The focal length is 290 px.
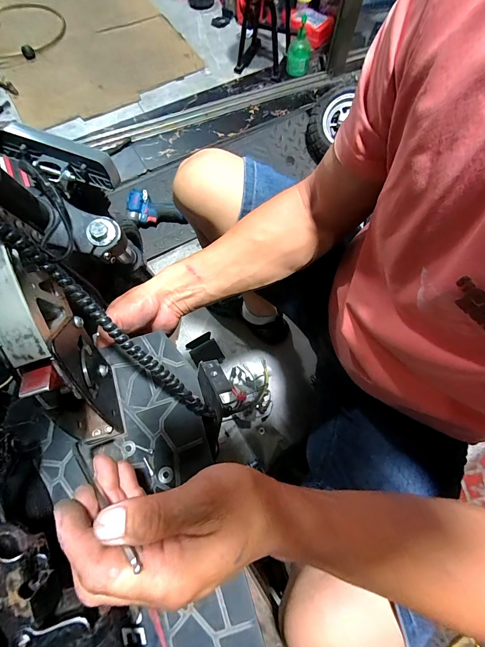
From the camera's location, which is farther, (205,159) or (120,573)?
(205,159)

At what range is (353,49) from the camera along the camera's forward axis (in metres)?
1.065

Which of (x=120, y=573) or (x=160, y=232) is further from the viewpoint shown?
(x=160, y=232)

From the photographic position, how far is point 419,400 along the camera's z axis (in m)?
0.321

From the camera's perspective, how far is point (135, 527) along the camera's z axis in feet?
0.585

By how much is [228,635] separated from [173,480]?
0.139 metres

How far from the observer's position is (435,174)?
0.207m

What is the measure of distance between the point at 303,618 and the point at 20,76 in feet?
5.610

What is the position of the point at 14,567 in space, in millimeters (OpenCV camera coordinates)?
(-148, 158, 195)

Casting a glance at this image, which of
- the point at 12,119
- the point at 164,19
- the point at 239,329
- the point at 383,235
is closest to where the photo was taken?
the point at 383,235

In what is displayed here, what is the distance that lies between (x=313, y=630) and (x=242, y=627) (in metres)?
0.065

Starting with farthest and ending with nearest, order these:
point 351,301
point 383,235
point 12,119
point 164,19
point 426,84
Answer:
point 164,19 → point 12,119 → point 351,301 → point 383,235 → point 426,84

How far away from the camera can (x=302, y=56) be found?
104.7 cm

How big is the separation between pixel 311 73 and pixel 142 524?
144.6 cm

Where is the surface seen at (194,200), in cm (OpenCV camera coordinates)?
(-6.8, -17.3, 40.4)

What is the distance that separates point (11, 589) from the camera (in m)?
0.193

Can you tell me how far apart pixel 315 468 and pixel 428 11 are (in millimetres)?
453

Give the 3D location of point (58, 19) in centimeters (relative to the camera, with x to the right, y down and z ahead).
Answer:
(-78.8, -130.2, 120.2)

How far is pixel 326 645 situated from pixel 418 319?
303mm

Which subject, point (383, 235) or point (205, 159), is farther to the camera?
point (205, 159)

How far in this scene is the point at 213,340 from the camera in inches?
32.61

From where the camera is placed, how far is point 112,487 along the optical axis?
0.233 metres

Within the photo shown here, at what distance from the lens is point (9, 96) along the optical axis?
1044 mm
